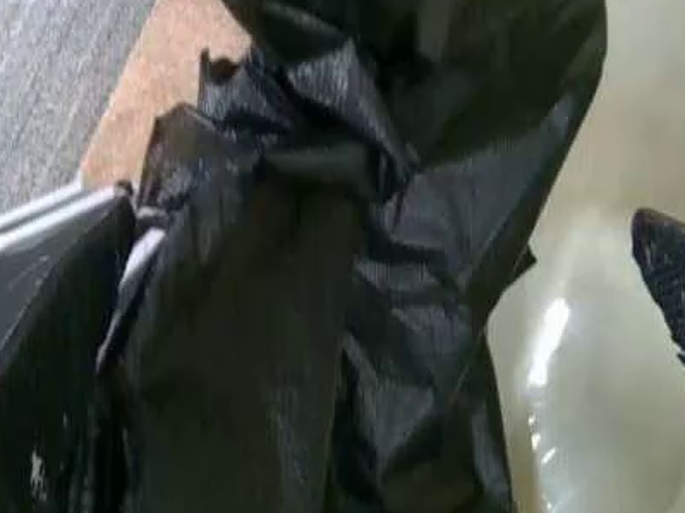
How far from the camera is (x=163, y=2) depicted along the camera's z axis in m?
0.65

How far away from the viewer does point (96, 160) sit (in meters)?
0.60

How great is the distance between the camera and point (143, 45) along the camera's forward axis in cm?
63.4

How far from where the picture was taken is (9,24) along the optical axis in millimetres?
689

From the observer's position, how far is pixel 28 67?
662mm

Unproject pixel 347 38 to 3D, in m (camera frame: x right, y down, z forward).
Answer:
(0.001, -0.036, 0.122)

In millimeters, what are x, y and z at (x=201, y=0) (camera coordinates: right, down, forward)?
(-167, -226, 634)

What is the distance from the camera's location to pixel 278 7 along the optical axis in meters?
0.12

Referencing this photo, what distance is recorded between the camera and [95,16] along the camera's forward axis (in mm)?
666

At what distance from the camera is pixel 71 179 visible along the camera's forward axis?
603 millimetres

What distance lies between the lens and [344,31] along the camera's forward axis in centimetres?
12.1

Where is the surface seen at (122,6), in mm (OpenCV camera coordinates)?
(-274, -234, 664)
